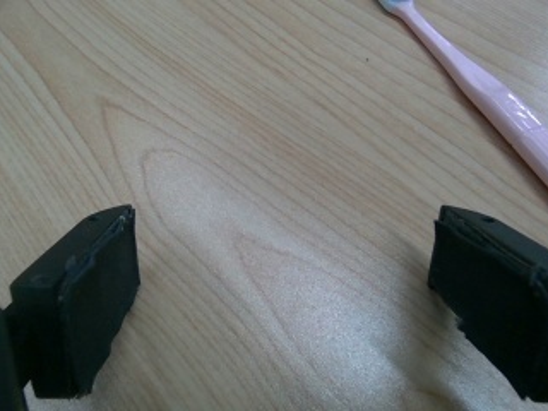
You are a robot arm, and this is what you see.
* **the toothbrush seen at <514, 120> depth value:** 0.13m
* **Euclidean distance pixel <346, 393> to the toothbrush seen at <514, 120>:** 0.11m
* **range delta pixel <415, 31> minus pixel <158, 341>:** 0.06m
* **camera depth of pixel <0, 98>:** 0.13m
